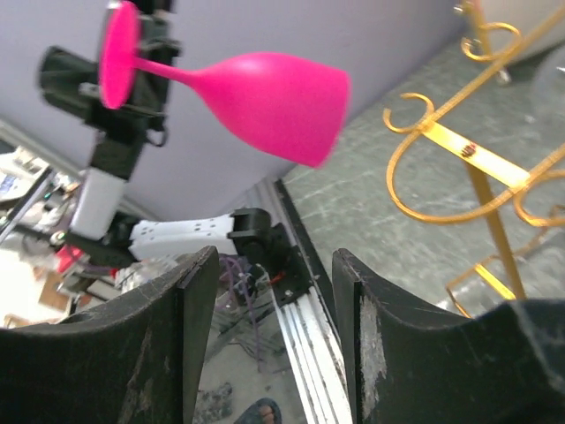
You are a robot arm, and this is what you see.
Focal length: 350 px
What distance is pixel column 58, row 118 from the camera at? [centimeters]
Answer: 70.7
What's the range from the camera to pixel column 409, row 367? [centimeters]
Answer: 6.5
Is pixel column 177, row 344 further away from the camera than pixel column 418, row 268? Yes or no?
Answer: No
